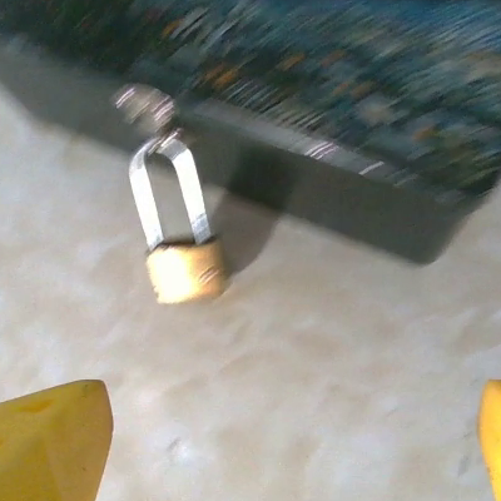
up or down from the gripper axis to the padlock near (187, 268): down
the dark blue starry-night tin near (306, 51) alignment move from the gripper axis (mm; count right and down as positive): (5, -51)
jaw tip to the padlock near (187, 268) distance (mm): 127
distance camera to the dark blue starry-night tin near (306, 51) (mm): 168
